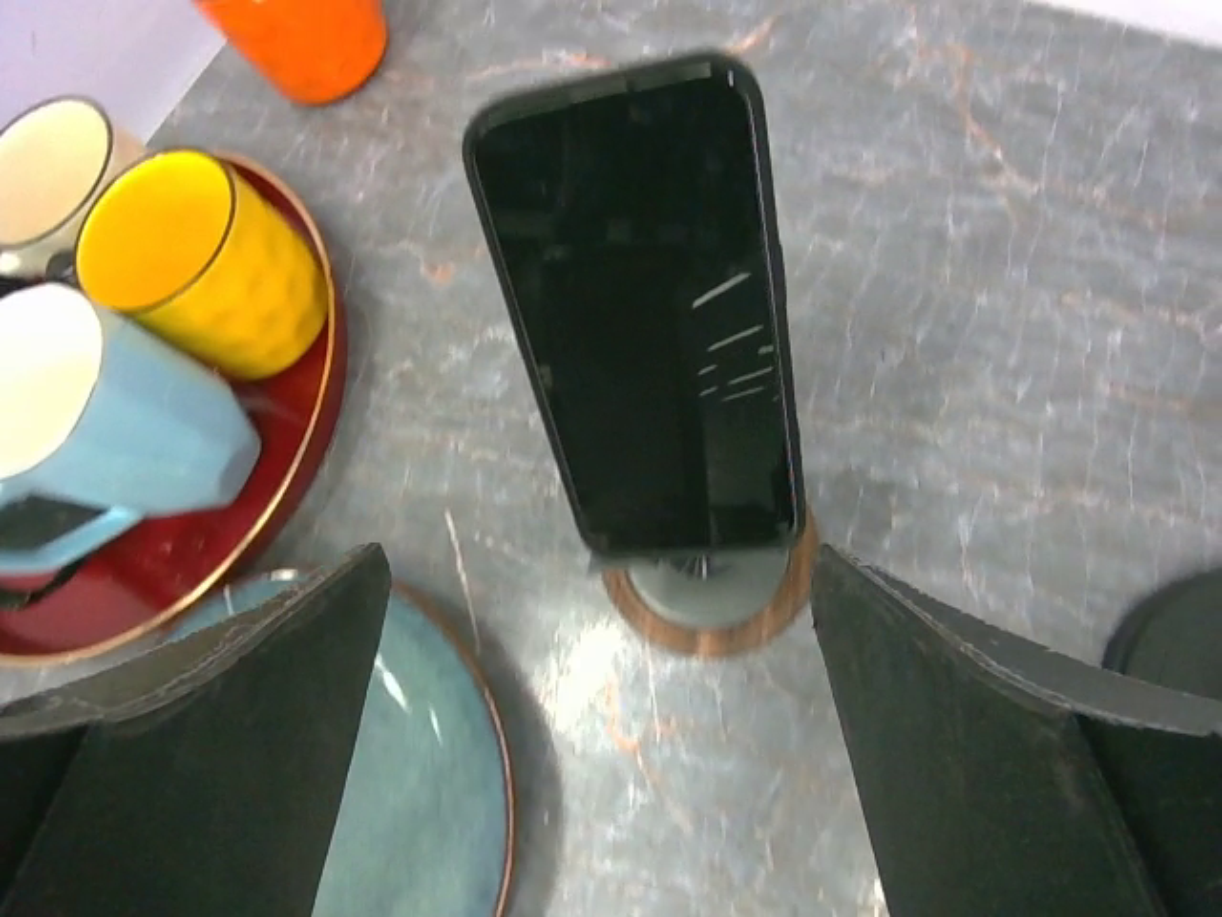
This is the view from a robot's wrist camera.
Width-wise, the phone comes in at 2.9 in.
